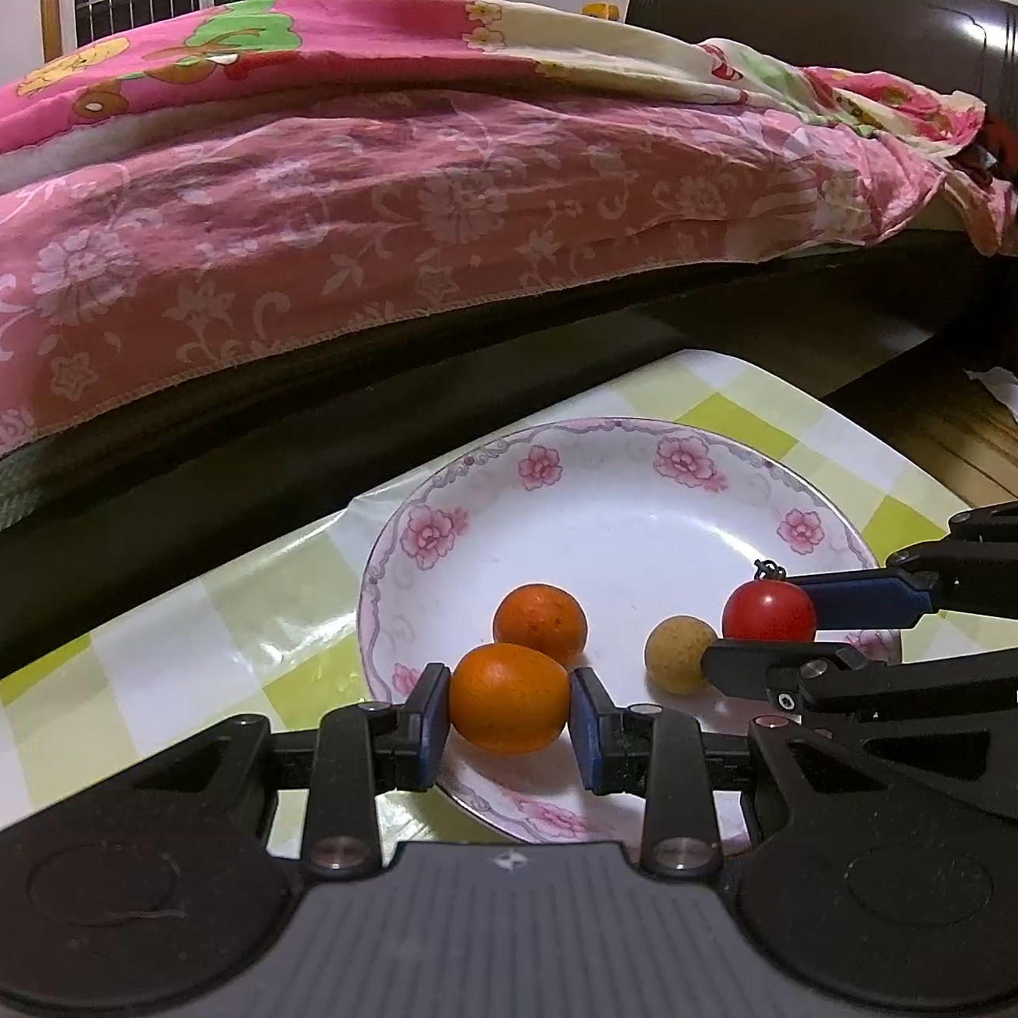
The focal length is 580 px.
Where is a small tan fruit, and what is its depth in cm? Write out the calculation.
Location: (679, 652)
Edge pixels: (669, 694), (686, 615)
Span in pixels = √((686 − 669)² + (694 − 615)²) = 81 px
True span ≈ 2.6 cm
Depth = focal length × true span / span in pixels = 580 × 2.6 / 81 = 18.6 cm
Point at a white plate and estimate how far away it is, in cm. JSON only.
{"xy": [607, 502], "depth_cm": 24.0}
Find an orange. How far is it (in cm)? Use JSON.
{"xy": [509, 698], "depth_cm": 13.5}
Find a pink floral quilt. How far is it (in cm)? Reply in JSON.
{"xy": [363, 212], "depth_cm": 20.3}
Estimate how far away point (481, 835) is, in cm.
15.7
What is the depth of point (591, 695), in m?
0.126
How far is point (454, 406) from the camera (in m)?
0.264
